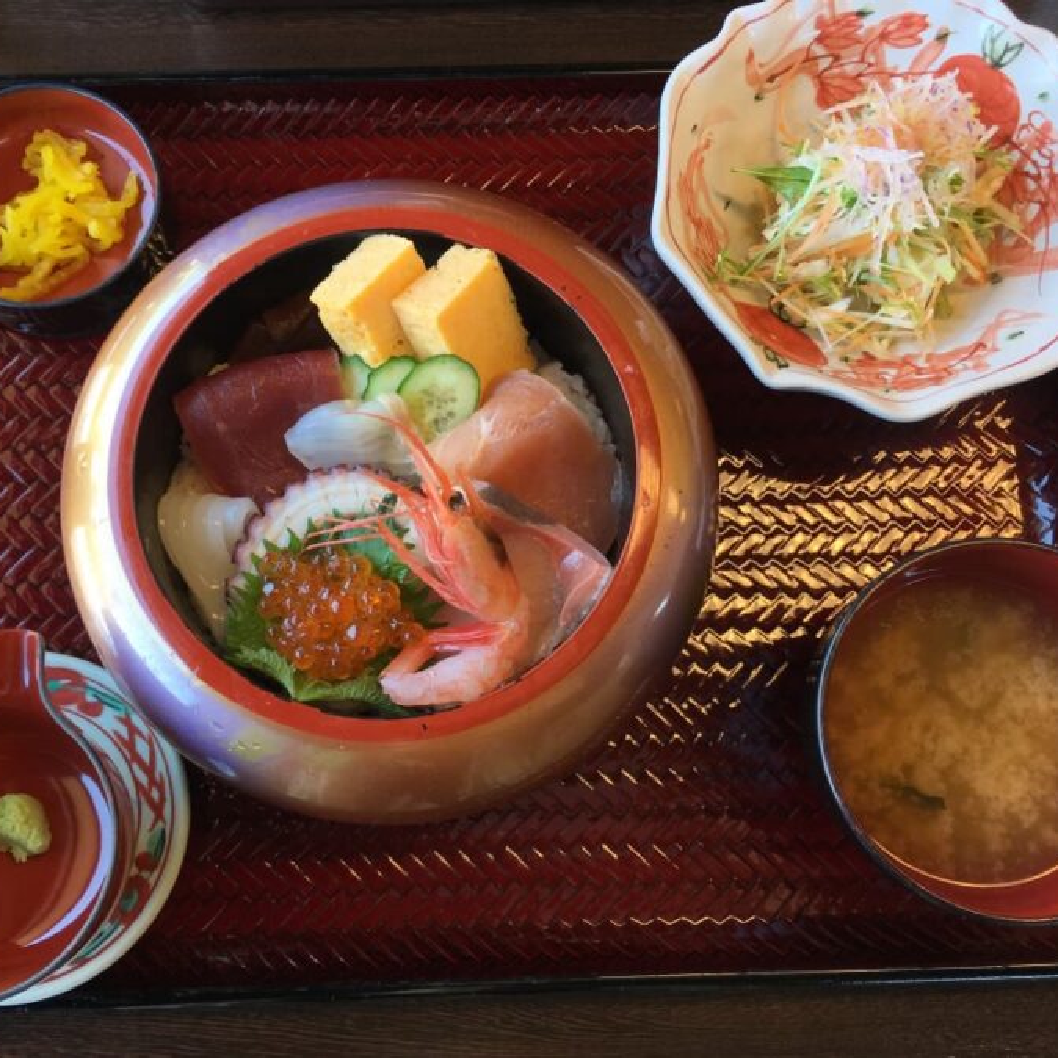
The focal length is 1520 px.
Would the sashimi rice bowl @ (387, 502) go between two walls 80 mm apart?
No.
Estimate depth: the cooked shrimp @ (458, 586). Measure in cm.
43.7 cm.
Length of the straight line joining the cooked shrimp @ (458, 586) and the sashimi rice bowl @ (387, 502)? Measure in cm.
3.7 cm.
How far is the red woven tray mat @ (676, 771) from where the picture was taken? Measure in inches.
19.2 in.
